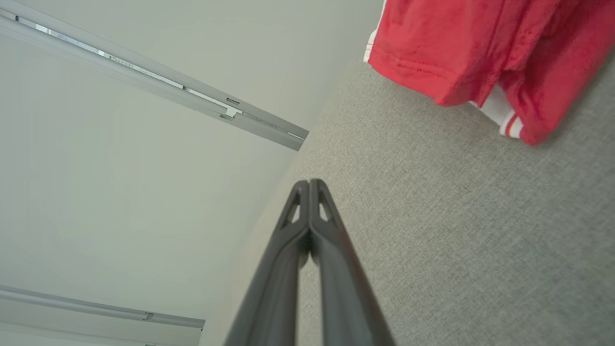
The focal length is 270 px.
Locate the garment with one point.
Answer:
(485, 32)

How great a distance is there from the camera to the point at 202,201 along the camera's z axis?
73.2 centimetres

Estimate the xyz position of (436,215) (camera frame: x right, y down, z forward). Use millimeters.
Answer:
(85, 28, 178)

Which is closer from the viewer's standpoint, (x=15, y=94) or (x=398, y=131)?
(x=398, y=131)

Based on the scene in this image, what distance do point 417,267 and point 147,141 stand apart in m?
0.649

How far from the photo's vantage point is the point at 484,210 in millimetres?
154

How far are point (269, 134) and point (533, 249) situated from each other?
1.940 feet

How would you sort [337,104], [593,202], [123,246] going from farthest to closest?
[123,246] > [337,104] > [593,202]

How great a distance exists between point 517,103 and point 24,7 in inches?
30.16

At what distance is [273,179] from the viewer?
0.744m

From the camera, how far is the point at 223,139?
65.1 cm

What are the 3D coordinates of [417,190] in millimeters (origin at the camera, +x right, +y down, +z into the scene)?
(80, 13, 197)

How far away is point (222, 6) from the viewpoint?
515 mm

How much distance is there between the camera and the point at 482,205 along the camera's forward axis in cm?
15.5

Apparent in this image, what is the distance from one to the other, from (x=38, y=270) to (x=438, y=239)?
1.104m

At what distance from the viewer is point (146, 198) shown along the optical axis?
2.288 ft

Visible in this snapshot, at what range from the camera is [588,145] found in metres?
0.122

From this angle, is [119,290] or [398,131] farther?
[119,290]
